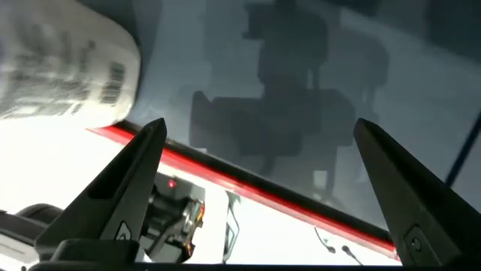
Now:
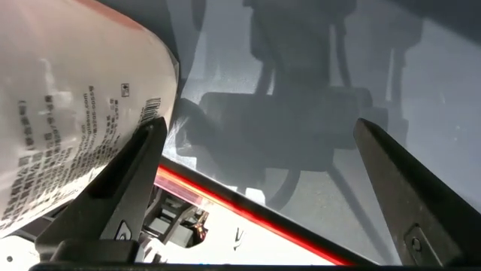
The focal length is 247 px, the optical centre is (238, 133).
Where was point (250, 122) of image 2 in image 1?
[171, 80]
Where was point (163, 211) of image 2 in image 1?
[149, 229]
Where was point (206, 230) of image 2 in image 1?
[193, 246]
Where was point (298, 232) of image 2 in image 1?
[222, 174]
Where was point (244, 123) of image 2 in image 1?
[166, 82]
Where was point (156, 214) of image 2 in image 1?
[142, 232]
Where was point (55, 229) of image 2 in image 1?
on the gripper
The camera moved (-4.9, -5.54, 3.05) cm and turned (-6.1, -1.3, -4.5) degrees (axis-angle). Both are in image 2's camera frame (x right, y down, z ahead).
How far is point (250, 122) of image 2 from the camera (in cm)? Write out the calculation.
Same point in image 1: (171, 80)
Lens distortion: small
Corrected for the turn = (171, 80) rotated by (6.1, 1.3, 4.5) degrees = (181, 47)
Disparity in y = 47 - 122 = -75 px
Pixels from centre = 47 - 133 = -86 px
Depth = (focal length × move down - pixels from centre × move ahead) / disparity = (247 × (-5.54) - (-86) × 3.05) / (-75) = (-1368.38 - (-262.3)) / (-75) = -1106.08 / (-75) = 14.7 cm
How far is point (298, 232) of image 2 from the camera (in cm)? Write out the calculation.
Same point in image 1: (222, 174)
Lens distortion: small
Corrected for the turn = (222, 174) rotated by (6.1, 1.3, 4.5) degrees = (226, 146)
Disparity in y = 146 - 232 = -86 px
Pixels from centre = 146 - 133 = 13 px
Depth = (focal length × move down - pixels from centre × move ahead) / disparity = (247 × (-5.54) - 13 × 3.05) / (-86) = (-1368.38 - 39.65) / (-86) = -1408.03 / (-86) = 16.4 cm
